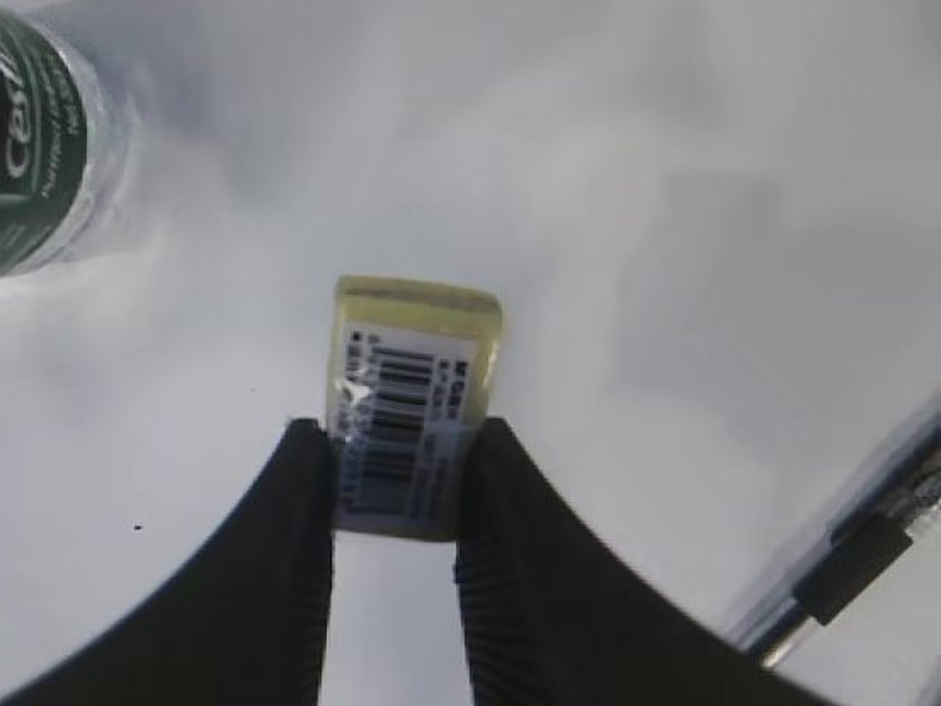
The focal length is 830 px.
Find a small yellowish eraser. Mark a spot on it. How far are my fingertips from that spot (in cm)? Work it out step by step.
Where the fingertips would meet: pixel (391, 443), depth ~ 12.1 cm
Small yellowish eraser: pixel (414, 359), depth ~ 10.5 cm
Ahead = object depth - fingertip depth = 10.5 - 12.1 = -1.6 cm
Right of the fingertips ~ 0.3 cm
Down from the fingertips ~ -1.4 cm
Straight-line distance = sqrt(ahead**2 + right**2 + down**2) = sqrt((-1.6)**2 + 0.3**2 + (-1.4)**2) = 2.1 cm
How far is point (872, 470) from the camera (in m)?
0.210
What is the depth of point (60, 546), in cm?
22.2
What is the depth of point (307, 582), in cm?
8.7
